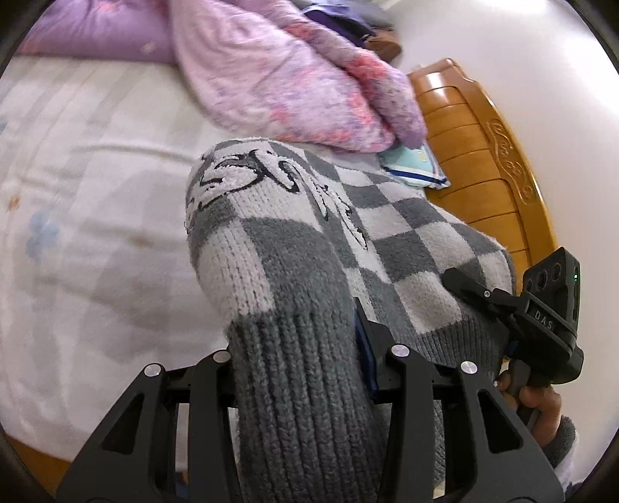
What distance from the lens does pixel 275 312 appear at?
0.07 meters

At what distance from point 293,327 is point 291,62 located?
703 millimetres

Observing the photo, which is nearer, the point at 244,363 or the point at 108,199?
the point at 244,363

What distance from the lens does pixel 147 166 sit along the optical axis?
36.1cm

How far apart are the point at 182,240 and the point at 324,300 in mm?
380

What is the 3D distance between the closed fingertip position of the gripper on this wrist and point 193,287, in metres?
0.32

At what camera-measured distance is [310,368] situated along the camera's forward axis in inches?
2.59

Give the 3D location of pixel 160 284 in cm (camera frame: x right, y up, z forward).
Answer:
(-24.7, -5.9, 33.8)

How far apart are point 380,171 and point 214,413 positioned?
0.96 metres

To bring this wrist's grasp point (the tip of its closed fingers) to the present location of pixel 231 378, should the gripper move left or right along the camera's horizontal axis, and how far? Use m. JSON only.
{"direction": "left", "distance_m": 0.026}

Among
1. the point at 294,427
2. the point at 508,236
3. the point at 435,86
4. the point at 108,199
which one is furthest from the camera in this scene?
the point at 435,86

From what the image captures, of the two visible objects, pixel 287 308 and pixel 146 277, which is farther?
pixel 146 277

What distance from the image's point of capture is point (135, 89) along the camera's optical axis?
351 mm

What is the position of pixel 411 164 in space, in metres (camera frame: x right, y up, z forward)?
(0.451, 0.368, 0.923)

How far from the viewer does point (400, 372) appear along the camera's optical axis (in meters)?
0.07

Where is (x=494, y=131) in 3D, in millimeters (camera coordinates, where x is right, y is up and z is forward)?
(958, 602, 824)

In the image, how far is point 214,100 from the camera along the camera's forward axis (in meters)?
0.46

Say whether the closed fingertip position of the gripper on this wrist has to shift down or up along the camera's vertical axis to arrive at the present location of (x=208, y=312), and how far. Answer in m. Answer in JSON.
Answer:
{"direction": "down", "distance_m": 0.077}

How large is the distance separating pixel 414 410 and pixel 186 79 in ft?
2.33

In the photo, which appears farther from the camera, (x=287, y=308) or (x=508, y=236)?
(x=508, y=236)

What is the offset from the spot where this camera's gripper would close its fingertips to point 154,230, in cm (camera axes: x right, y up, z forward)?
(-26.8, 6.8, 22.1)

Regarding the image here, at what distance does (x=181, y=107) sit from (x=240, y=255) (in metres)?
0.55

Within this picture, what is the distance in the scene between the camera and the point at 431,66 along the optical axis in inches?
43.78

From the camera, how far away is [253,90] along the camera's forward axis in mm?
496

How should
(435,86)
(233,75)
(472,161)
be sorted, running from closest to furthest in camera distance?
(233,75), (472,161), (435,86)

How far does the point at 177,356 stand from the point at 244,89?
610 millimetres

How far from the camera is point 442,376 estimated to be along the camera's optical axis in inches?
2.62
